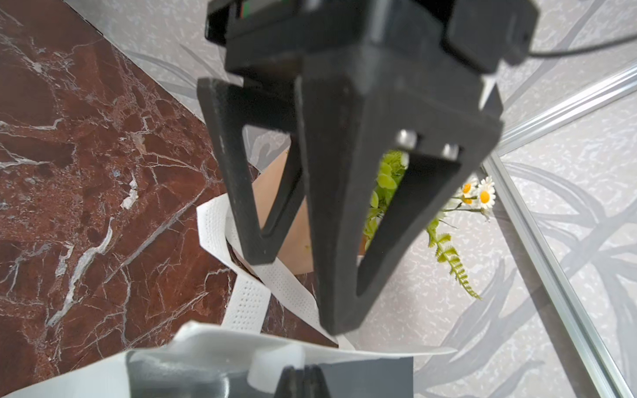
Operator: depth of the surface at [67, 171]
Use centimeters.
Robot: around 33 centimeters
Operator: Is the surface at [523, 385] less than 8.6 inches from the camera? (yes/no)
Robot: no
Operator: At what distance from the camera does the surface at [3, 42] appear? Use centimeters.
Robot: around 33 centimeters
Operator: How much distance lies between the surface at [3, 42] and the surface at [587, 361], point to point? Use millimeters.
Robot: around 795 millimeters
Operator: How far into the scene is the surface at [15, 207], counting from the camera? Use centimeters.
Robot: around 28 centimeters
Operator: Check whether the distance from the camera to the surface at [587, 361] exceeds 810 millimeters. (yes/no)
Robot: no
